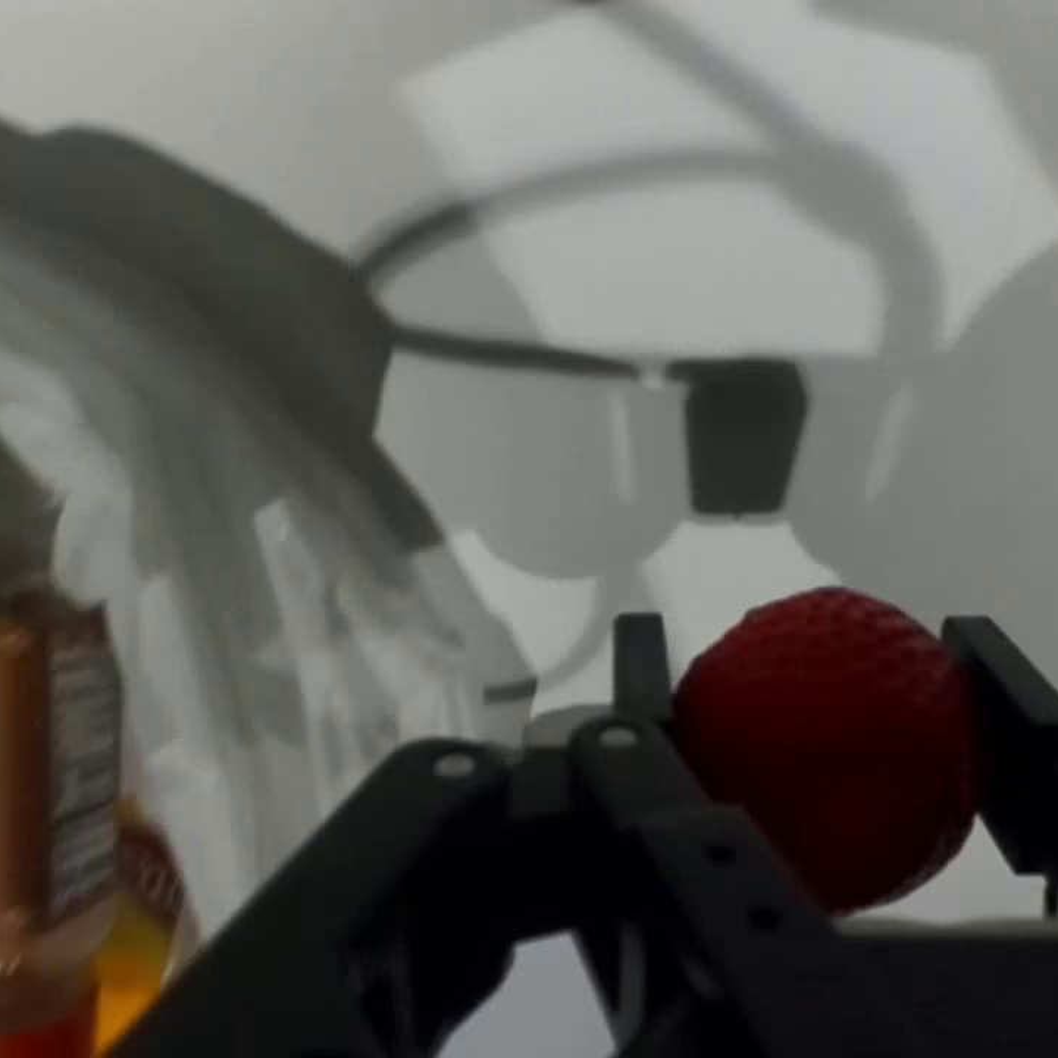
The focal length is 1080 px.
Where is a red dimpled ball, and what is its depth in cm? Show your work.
Location: (825, 700)
Endpoints: (734, 627), (957, 851)
Span in the image = √((957 - 734)² + (851 - 627)²) = 316 px
Real span ≈ 4.1 cm
Depth = focal length × real span / span in the image = 1080 × 4.1 / 316 = 14.0 cm
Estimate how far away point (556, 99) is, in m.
0.19
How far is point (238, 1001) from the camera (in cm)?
8.5
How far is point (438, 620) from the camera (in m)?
0.25
